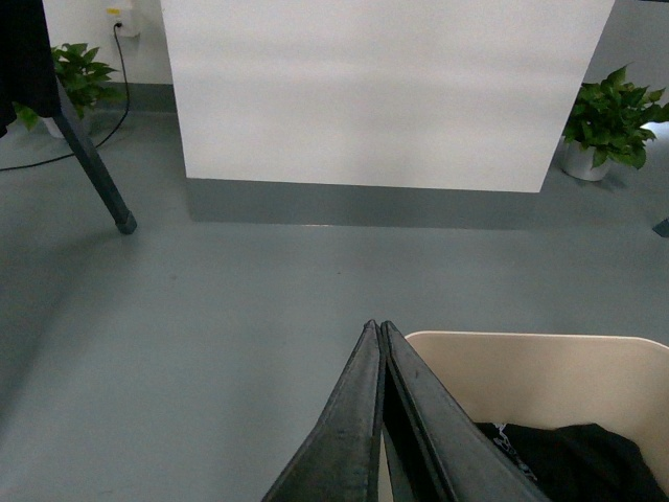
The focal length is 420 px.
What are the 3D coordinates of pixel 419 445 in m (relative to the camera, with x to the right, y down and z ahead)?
(0.013, 0.030, 0.065)

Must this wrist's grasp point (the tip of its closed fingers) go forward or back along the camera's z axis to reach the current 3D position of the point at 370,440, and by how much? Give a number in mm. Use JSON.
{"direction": "back", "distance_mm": 38}

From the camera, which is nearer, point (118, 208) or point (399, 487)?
point (399, 487)

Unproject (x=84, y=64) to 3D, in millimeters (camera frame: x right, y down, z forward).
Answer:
(-840, -648, 1388)

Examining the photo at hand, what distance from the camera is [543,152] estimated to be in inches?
39.25

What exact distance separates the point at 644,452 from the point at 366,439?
0.635m

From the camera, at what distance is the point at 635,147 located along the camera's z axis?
130.0cm

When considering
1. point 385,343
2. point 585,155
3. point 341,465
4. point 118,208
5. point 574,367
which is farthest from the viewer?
point 585,155

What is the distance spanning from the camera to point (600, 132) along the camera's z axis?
130.6 cm

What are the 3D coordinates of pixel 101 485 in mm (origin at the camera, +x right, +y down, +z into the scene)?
(-319, 314, 568)

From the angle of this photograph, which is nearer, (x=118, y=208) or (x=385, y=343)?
(x=385, y=343)

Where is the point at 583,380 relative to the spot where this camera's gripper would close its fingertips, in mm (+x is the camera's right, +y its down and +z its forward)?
(304, 136, 419)

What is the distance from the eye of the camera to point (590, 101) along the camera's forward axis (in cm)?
129.8

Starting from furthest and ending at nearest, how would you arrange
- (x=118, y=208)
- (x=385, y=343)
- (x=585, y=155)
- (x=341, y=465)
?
(x=585, y=155) → (x=118, y=208) → (x=385, y=343) → (x=341, y=465)

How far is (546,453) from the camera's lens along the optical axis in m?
0.523

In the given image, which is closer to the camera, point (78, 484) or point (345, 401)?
point (345, 401)

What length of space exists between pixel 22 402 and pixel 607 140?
1.609m

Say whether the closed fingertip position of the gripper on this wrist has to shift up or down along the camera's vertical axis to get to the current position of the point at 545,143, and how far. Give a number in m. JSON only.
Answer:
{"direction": "up", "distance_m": 0.287}

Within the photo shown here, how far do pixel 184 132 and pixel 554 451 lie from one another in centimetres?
91.1

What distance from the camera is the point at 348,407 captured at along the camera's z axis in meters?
0.070

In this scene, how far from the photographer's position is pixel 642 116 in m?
1.296

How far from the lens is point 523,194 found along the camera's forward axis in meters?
1.073

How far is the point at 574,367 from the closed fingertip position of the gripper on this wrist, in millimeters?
512

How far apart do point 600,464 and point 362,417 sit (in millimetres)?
593

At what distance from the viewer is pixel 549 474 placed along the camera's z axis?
0.508m

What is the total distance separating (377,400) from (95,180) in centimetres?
95.3
